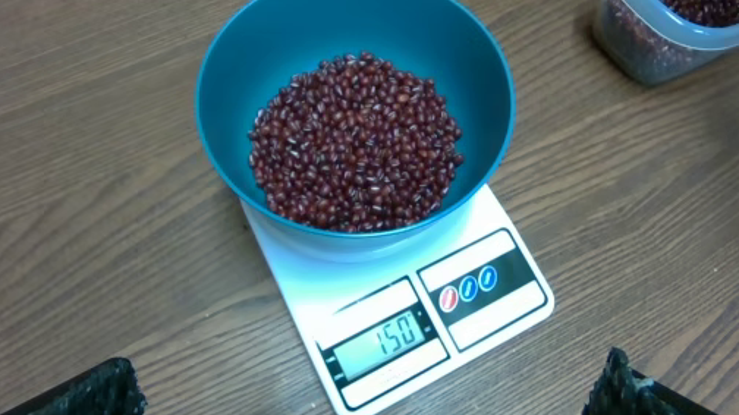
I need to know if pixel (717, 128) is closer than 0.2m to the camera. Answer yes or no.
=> No
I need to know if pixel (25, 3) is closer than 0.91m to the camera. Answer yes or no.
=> Yes
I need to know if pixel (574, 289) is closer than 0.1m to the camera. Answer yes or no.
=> No
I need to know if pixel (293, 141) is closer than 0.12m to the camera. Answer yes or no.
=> No
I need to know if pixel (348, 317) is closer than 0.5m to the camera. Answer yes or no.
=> Yes
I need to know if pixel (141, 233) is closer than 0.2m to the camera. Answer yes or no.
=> No
